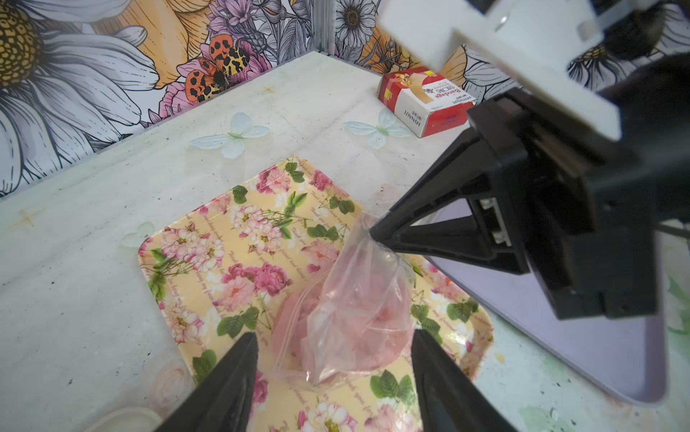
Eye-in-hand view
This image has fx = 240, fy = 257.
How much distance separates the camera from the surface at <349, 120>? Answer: 43.1 centimeters or so.
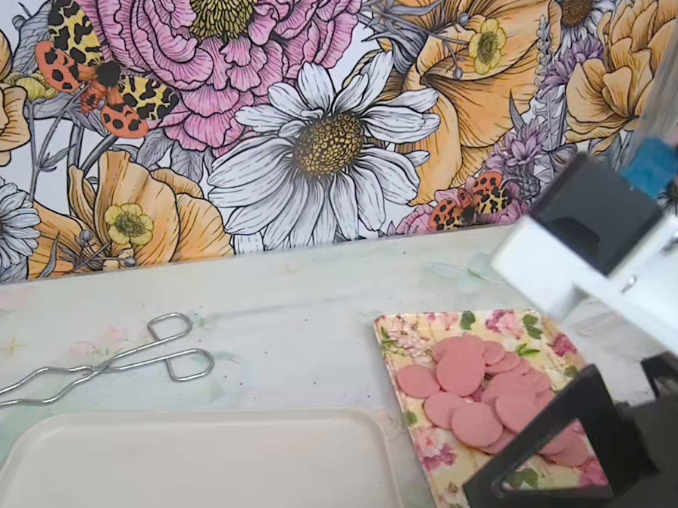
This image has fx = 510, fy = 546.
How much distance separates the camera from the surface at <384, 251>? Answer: 74.8 centimeters or so.
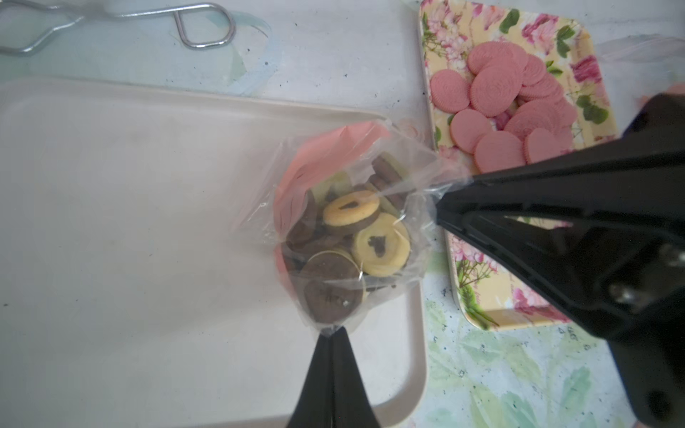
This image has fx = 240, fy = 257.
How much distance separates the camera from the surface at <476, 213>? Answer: 11.5 centimeters or so.
